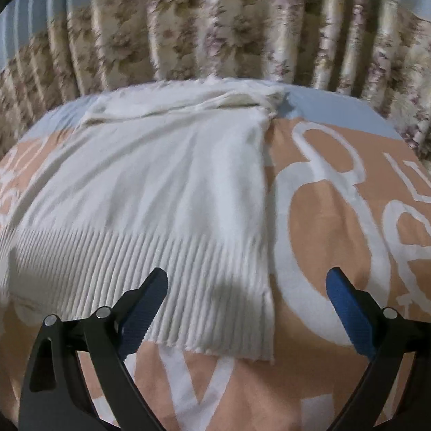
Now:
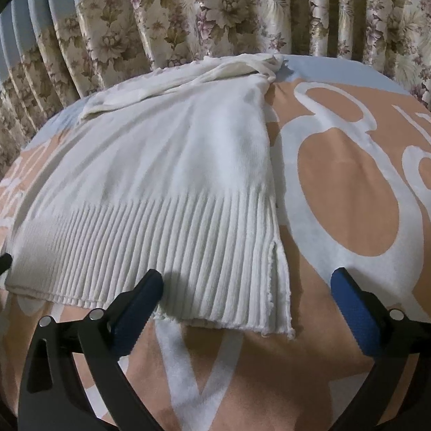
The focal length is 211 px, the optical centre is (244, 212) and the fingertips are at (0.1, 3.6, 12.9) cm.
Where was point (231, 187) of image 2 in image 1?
[230, 236]
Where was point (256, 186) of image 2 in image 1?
[252, 237]
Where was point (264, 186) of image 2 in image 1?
[258, 238]
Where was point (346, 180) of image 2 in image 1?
[329, 233]
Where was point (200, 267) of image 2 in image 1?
[201, 304]
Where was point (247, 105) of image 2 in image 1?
[248, 147]
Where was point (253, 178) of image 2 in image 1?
[249, 229]
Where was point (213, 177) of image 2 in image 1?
[214, 224]
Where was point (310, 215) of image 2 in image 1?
[295, 265]
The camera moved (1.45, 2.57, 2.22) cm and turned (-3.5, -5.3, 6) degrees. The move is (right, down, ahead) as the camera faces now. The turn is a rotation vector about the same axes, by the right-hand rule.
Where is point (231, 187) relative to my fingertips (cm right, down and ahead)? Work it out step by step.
Same point in image 1: (230, 236)
Lens distortion: small
With the camera's turn undone = (230, 236) rotated by (3.5, 5.3, -6) degrees = (251, 223)
Disparity in y = 223 - 187 = 36 px
Pixels from centre = 223 - 212 = 11 px
Depth = (focal length × move down - pixels from centre × move ahead) / disparity = (211 × 2.57 - 11 × 2.22) / 36 = (542.27 - 24.42) / 36 = 517.85 / 36 = 14.4 cm
Right of the camera = (x - centre x) × depth / focal length = (231 - 244) × 14.4 / 211 = -0.9 cm
Down from the camera = (y - centre y) × depth / focal length = (187 - 212) × 14.4 / 211 = -1.7 cm
From the fingertips = (right, down, depth) - fingertips = (-0.9, -1.7, 14.4) - (0.1, 3.6, 12.9) = (-1.0, -5.3, 1.5) cm
Is that point where the fingertips would close? no
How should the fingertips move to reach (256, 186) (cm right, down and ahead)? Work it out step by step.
Same point in image 1: (252, 237)
Lens distortion: small
With the camera's turn undone = (252, 237) rotated by (3.5, 5.3, -6) degrees = (273, 222)
Disparity in y = 222 - 186 = 36 px
Pixels from centre = 222 - 212 = 10 px
Depth = (focal length × move down - pixels from centre × move ahead) / disparity = (211 × 2.57 - 10 × 2.22) / 36 = (542.27 - 22.2) / 36 = 520.07 / 36 = 14.4 cm
Right of the camera = (x - centre x) × depth / focal length = (256 - 244) × 14.4 / 211 = 0.8 cm
Down from the camera = (y - centre y) × depth / focal length = (186 - 212) × 14.4 / 211 = -1.8 cm
From the fingertips = (right, down, depth) - fingertips = (0.8, -1.8, 14.4) - (0.1, 3.6, 12.9) = (0.7, -5.4, 1.5) cm
Is that point where the fingertips would close? no
